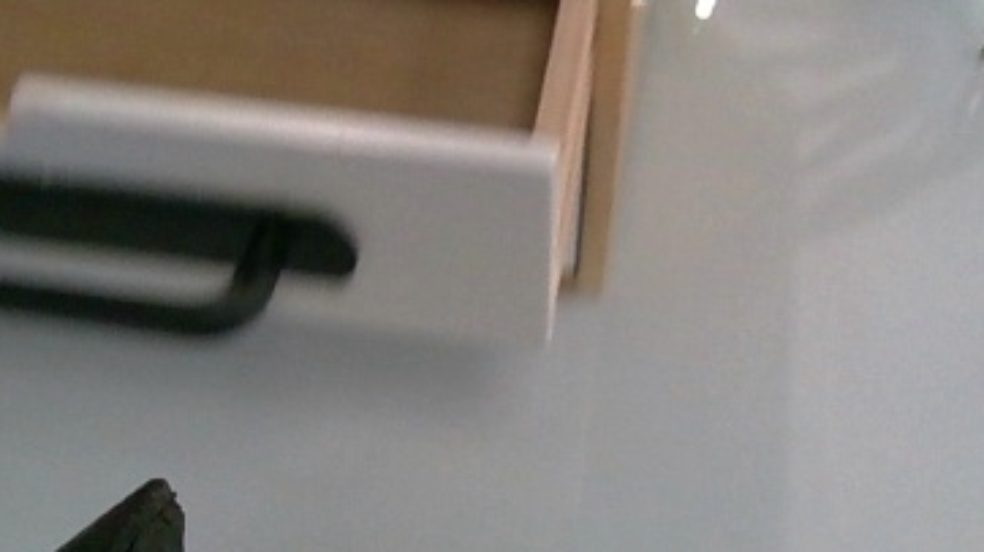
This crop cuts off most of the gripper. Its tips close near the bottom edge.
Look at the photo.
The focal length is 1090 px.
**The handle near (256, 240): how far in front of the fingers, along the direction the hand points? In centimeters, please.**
~17.1 centimeters

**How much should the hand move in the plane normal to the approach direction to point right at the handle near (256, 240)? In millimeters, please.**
Left: 81 millimeters, down: 59 millimeters

